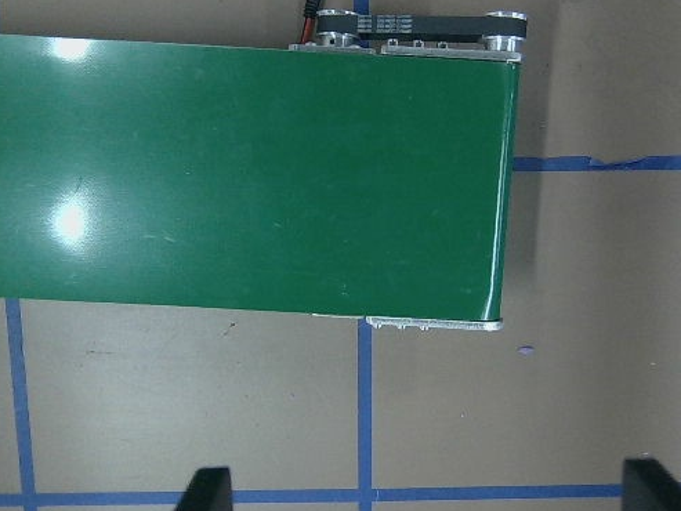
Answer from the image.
Input: Pixel x=430, y=126 is it farther from camera than pixel x=231, y=28?
Output: no
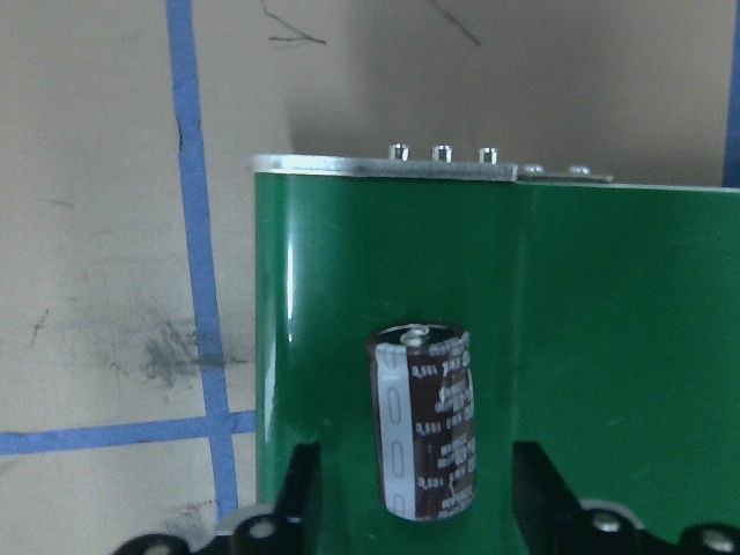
Input: Pixel x=620, y=538 is it farther from camera than pixel x=412, y=206?
Output: no
